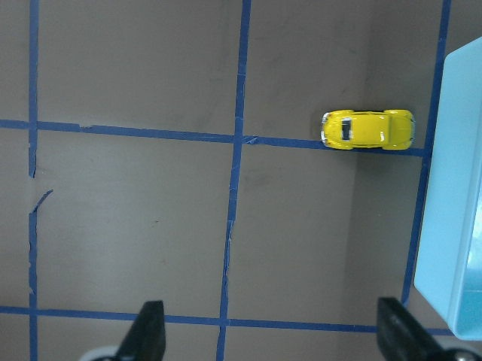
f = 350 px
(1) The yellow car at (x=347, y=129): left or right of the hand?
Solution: Right, judging by the image.
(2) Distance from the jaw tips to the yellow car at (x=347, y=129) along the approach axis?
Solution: 24.9 cm or so.
